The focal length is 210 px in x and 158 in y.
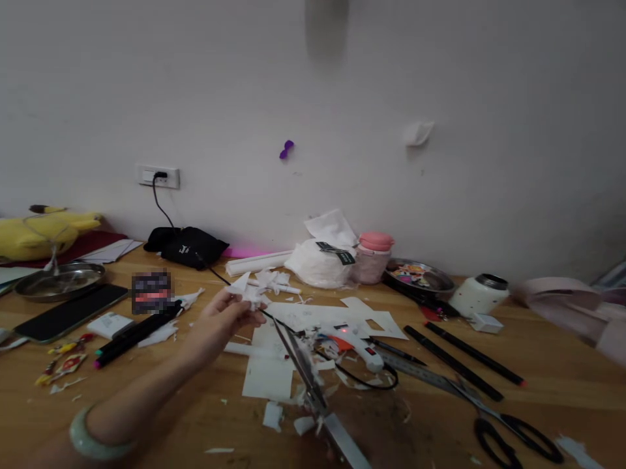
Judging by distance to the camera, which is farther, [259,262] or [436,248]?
[436,248]

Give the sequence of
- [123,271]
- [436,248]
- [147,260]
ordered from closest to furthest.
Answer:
1. [123,271]
2. [147,260]
3. [436,248]

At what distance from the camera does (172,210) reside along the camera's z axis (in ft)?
1.821

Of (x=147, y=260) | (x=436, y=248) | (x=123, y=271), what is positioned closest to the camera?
(x=123, y=271)

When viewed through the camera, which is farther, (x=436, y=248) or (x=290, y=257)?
(x=436, y=248)

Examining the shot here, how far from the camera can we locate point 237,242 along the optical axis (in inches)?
24.22

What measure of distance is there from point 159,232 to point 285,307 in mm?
415

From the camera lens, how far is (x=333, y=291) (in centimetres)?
53.4

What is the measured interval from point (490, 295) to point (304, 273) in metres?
0.396

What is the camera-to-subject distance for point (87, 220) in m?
0.462

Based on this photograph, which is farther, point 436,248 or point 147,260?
point 436,248

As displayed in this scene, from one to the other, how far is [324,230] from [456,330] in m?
0.413

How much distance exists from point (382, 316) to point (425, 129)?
1.807 ft

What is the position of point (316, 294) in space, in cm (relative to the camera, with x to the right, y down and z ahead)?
(0.5, 19.3, 51.0)

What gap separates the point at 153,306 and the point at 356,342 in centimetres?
39.8

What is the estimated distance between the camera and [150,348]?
29.1 cm

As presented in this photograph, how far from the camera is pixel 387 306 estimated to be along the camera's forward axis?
0.527 m

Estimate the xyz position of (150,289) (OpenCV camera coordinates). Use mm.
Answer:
(-376, 170, 422)

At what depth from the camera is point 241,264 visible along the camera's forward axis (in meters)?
0.521

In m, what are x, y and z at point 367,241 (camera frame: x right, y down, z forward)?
(0.135, 0.024, 0.564)

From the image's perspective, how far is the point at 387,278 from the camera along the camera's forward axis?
0.645 meters

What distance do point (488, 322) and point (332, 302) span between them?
321 millimetres

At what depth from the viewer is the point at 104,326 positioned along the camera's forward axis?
0.938 feet
